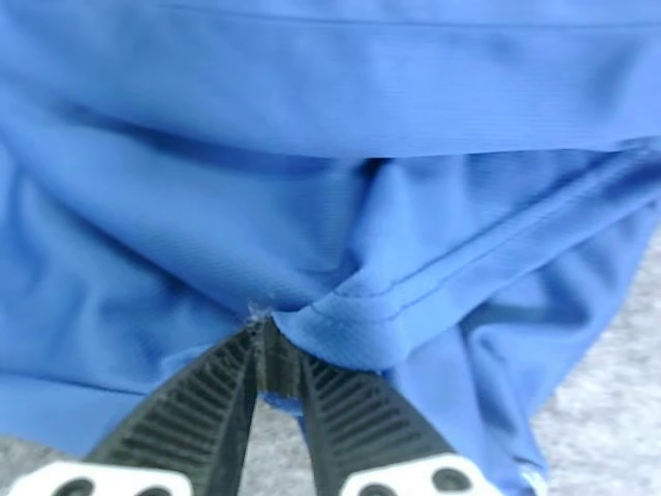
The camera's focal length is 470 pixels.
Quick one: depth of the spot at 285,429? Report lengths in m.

0.150 m

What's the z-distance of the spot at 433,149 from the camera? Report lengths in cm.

12.8 cm

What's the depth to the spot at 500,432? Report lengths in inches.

4.8 in

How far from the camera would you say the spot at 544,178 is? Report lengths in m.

0.133 m

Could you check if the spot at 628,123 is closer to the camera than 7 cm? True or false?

False

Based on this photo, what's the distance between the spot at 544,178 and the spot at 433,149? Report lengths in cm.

3.3 cm

